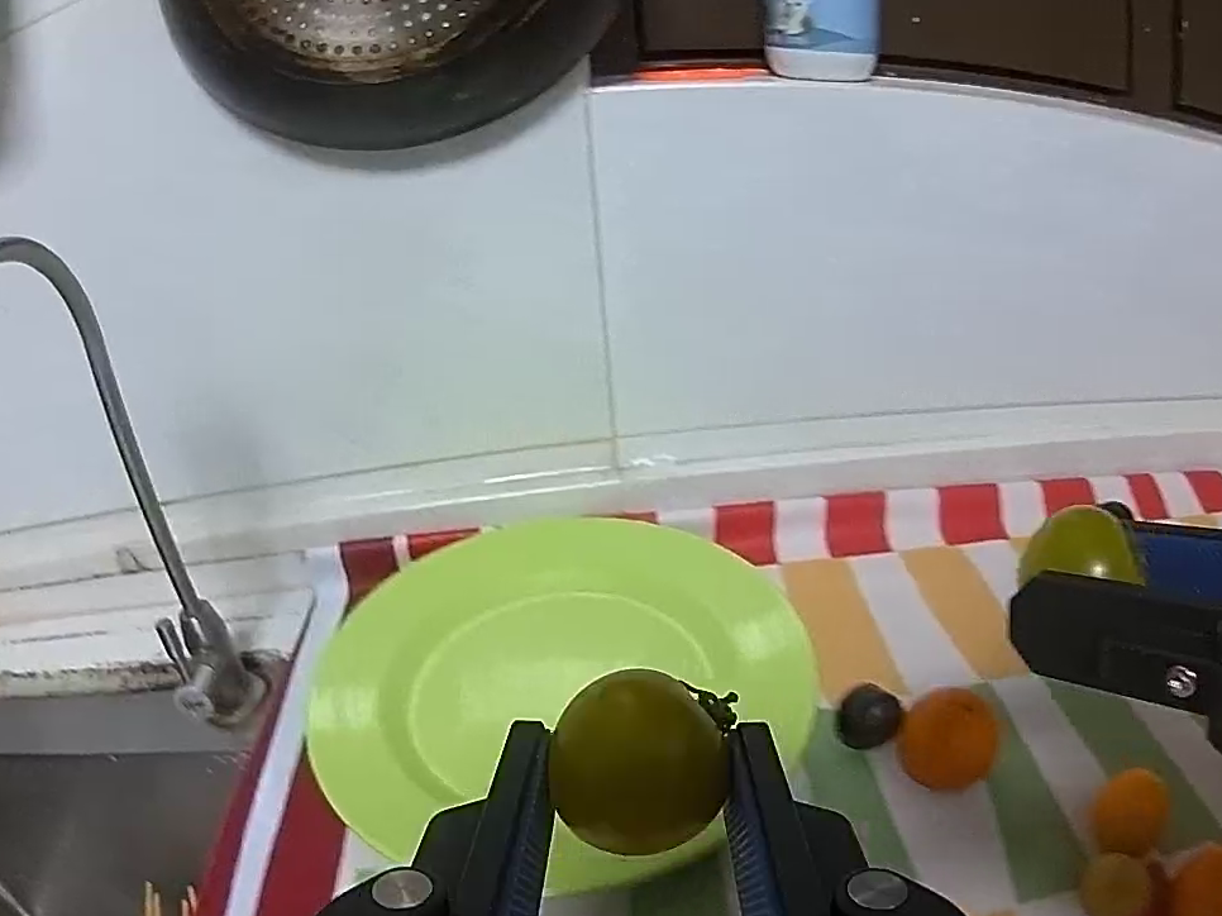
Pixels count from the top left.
**Grasp planning: width of the green tomato located at [638, 764], in millimeters?**
26 millimetres

**I'm trying to tell which is farther from the camera, the green tomato located at [638, 764] or the striped cloth located at [901, 600].**
The striped cloth

**What's the camera's distance to the green plate located at [458, 676], in millimeters?**
344 millimetres

